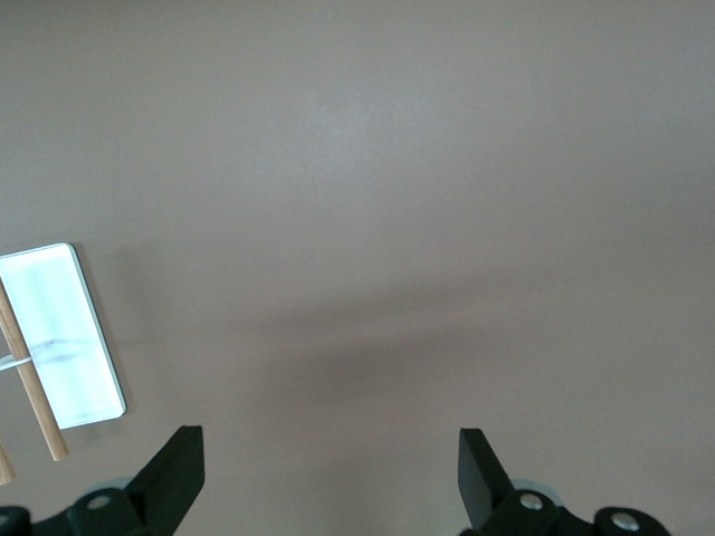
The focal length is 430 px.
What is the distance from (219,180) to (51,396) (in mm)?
373

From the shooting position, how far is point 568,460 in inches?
23.39

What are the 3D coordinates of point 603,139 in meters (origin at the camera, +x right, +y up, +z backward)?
(0.293, 0.162, -0.518)

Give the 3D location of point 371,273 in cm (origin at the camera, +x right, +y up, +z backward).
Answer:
(1.3, 0.0, -54.9)

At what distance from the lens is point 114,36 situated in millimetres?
500

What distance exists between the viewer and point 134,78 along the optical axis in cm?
50.9

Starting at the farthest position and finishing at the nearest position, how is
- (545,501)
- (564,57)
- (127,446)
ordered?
1. (127,446)
2. (564,57)
3. (545,501)

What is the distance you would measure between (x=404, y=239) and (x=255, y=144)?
0.707 ft

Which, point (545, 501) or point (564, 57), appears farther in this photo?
point (564, 57)

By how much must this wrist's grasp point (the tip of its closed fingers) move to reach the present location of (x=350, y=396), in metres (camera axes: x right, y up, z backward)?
(-0.004, -0.104, -0.415)

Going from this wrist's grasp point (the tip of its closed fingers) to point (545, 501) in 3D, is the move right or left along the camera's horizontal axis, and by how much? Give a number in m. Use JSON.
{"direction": "right", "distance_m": 0.055}

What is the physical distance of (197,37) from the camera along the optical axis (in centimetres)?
50.0

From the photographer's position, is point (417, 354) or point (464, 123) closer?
point (464, 123)

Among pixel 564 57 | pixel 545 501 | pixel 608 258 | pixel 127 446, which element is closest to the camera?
pixel 545 501

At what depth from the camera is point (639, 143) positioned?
1.702 feet

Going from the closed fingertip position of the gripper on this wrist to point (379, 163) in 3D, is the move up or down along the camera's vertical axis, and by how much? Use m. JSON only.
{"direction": "up", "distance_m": 0.195}

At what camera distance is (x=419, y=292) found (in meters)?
0.55

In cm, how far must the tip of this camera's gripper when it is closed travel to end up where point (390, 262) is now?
39.2

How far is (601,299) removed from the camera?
0.55 m

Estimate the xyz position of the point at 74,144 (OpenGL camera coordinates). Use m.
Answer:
(-0.349, 0.156, -0.523)

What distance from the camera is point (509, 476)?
0.60 metres

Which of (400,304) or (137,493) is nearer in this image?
(137,493)

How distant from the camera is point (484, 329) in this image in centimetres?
56.2

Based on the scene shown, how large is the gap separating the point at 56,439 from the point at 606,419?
26.89 inches

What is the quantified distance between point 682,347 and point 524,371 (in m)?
0.21

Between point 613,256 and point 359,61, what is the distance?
1.296 feet

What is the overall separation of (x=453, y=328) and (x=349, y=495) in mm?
280
